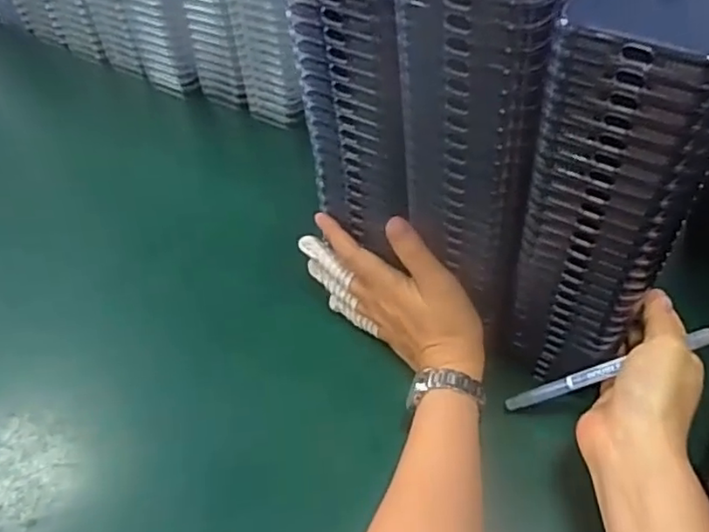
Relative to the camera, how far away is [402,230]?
0.428 meters

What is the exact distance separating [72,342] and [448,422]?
606mm

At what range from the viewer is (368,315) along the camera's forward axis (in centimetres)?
48.8

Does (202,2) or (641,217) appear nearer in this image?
(641,217)

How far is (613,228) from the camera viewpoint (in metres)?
0.328

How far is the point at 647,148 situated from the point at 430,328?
0.650 ft

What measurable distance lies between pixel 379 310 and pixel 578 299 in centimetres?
15.2

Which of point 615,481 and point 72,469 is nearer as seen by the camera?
point 615,481

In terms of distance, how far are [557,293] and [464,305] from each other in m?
0.064

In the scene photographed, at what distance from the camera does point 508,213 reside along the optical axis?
1.252 feet

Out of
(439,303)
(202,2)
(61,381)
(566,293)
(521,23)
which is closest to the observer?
(521,23)

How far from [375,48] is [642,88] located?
14.8 cm

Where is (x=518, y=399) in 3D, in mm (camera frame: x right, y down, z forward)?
(120, 99, 441)

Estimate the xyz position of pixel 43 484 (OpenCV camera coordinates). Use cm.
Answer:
(-22.7, 16.2, 45.0)

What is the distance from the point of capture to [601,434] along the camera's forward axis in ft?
1.142

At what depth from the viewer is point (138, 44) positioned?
801mm

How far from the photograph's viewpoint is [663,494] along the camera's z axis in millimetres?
308

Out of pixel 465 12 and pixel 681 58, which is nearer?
pixel 681 58

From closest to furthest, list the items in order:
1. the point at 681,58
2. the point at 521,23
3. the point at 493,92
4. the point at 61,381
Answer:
1. the point at 681,58
2. the point at 521,23
3. the point at 493,92
4. the point at 61,381

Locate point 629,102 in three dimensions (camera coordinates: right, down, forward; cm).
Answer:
(11.8, -6.8, 27.0)

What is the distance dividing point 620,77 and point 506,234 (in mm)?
143

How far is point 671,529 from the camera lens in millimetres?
298

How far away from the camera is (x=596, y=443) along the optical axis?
348mm
